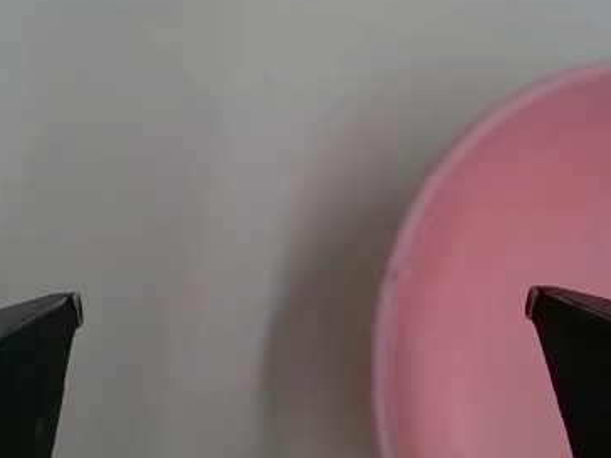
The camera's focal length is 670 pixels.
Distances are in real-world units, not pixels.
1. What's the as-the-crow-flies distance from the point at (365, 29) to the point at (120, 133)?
About 76 millimeters, straight-line.
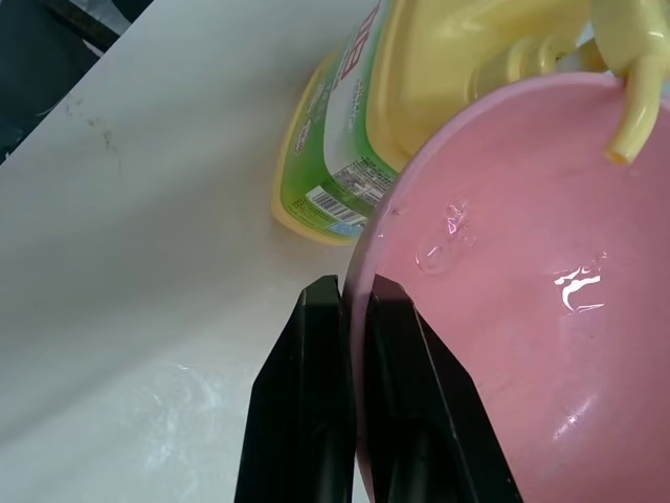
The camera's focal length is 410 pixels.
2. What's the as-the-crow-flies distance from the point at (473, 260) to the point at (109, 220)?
About 204 millimeters, straight-line.
